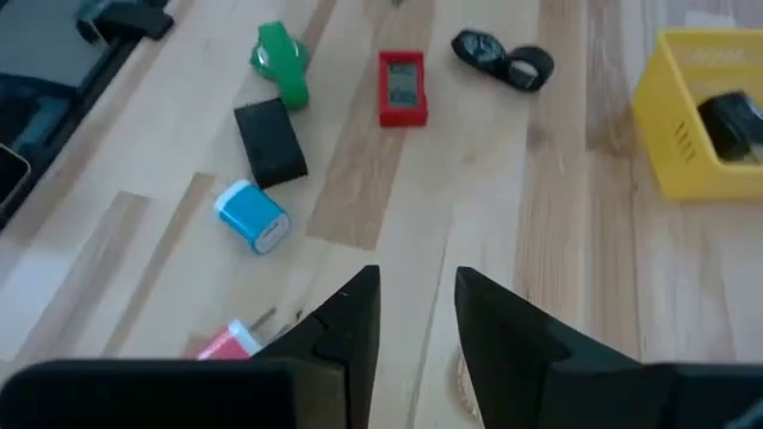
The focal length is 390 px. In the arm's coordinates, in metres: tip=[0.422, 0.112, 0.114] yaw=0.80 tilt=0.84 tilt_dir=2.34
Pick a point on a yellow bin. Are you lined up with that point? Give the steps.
Yellow bin: pixel (706, 61)
Where the gripper would land, going straight down: (392, 349)
Gap right in the image ≈ 0.226 m
Gap up in the image ≈ 0.191 m
Image right, in the arm's axes = (cos(yaw), sin(yaw)) = (cos(0.80), sin(0.80)) = (0.697, 0.717)
Image up, in the arm's axes = (-sin(yaw), cos(yaw)) = (-0.717, 0.697)
Move = gap right × image right + gap up × image up = 0.226 × (0.697, 0.717) + 0.191 × (-0.717, 0.697) = (0.021, 0.295) m
Target = tip + move = (0.422, 0.112) + (0.021, 0.295) = (0.443, 0.407) m
Distance to move = √(0.021² + 0.295²) = 0.296 m
Lined up (within 0.02 m)? 0.296 ≥ 0.02, so no
